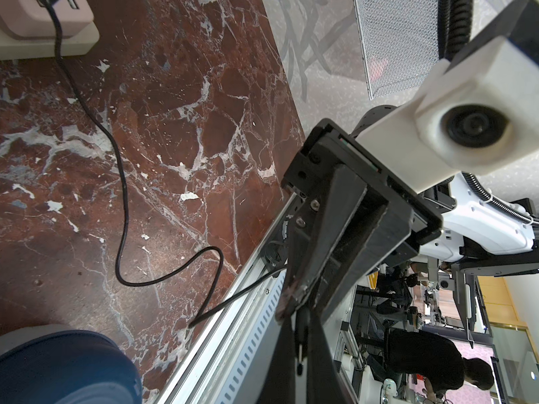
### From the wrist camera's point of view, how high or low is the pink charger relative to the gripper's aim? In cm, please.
11.8 up

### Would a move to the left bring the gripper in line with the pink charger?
yep

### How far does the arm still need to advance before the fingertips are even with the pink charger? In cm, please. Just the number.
12.5

